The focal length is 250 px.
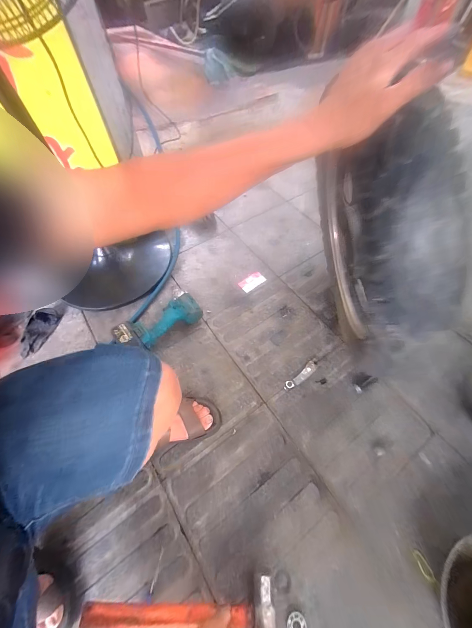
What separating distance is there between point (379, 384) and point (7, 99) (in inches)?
38.73

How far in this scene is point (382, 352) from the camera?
0.36 metres

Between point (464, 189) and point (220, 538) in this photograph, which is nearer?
point (464, 189)

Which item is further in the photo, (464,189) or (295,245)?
(295,245)

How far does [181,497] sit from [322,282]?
723mm

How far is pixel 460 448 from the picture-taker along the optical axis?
592 millimetres

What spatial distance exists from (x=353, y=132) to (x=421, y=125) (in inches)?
2.59

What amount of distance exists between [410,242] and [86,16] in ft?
3.04

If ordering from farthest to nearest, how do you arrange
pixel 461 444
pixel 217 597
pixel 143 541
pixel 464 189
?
pixel 461 444 → pixel 143 541 → pixel 217 597 → pixel 464 189

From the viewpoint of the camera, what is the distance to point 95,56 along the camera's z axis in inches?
27.66

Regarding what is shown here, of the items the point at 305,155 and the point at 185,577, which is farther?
the point at 185,577

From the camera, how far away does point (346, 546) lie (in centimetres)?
50.0

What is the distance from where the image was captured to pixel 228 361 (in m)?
0.69

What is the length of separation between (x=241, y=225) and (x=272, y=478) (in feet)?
2.72

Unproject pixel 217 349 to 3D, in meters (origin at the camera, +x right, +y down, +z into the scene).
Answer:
(-0.055, 0.105, 0.717)

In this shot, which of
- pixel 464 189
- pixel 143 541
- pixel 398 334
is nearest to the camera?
pixel 464 189

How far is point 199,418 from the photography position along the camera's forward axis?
0.58 meters

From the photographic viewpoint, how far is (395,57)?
254 mm

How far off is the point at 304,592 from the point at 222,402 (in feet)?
1.26

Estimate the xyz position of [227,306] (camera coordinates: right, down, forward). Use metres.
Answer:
(-0.028, -0.026, 0.798)

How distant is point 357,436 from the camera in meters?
0.59

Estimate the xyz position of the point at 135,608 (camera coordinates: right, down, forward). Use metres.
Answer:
(-0.169, 0.497, 0.413)

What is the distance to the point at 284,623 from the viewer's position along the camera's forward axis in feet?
1.45
